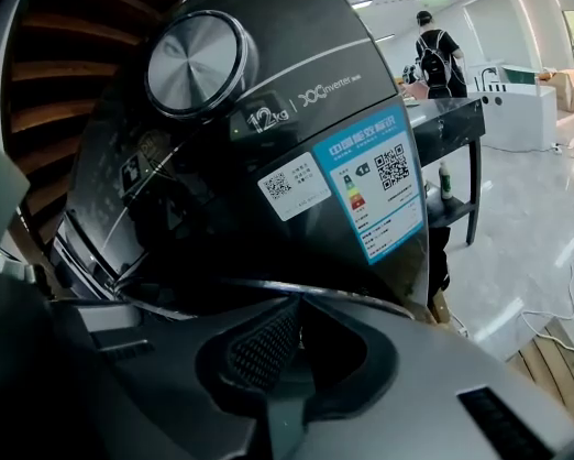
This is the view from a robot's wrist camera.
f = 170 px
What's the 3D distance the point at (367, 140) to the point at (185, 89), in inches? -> 4.3 inches
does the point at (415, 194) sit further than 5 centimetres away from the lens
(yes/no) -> yes
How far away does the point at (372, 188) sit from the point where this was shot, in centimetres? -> 10.6 centimetres
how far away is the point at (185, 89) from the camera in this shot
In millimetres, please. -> 63 millimetres
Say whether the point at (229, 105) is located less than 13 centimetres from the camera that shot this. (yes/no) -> yes
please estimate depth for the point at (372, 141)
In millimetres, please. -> 89 millimetres
